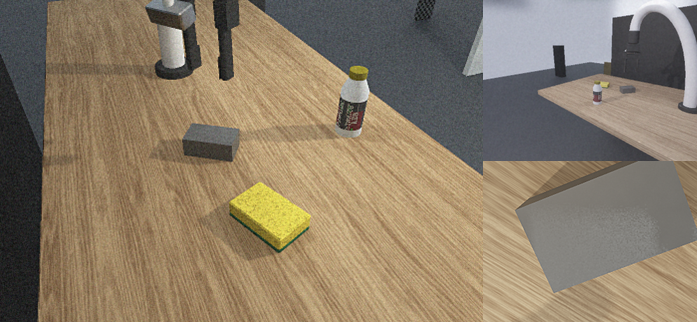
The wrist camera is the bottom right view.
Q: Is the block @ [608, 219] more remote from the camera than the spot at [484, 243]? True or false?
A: false
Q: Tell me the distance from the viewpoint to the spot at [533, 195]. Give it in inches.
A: 9.4
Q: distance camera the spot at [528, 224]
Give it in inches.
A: 8.3
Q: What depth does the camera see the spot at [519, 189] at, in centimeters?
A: 23.9
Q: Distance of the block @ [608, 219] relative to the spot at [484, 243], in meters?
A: 0.089
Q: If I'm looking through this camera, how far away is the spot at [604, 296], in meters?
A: 0.256
